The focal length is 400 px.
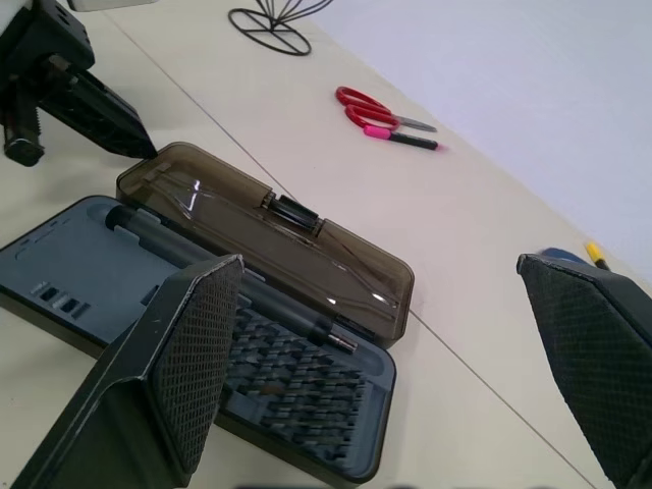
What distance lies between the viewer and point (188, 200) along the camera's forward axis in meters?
0.264

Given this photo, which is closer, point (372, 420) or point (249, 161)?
point (372, 420)

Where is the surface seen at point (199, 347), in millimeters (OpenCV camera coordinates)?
(-23, 19, 74)

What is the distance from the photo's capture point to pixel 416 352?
0.266 meters

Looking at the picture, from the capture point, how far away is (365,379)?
0.722 feet

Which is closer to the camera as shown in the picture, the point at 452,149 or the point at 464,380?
the point at 464,380

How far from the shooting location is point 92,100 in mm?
219

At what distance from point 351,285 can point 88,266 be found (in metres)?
0.158

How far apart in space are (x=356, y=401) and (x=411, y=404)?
4.8 cm

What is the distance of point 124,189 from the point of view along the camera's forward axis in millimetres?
243

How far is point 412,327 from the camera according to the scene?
0.282m

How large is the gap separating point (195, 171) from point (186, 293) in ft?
0.746

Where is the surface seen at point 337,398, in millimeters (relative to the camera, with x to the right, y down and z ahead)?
(8, 78, 205)

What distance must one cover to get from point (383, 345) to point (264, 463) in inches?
4.18

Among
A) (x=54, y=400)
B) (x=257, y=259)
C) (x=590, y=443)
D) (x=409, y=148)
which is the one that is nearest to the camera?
(x=590, y=443)

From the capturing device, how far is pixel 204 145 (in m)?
0.336

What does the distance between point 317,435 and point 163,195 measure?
0.562ft

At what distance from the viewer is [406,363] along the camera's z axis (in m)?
0.258

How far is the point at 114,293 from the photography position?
0.633 feet

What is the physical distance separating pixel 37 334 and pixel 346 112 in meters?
0.425

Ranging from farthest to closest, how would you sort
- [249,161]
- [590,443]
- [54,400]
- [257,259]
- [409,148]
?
[409,148], [249,161], [257,259], [54,400], [590,443]

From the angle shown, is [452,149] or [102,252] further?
[452,149]

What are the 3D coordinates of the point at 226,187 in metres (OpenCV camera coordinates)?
(-0.067, -0.041, 0.285)
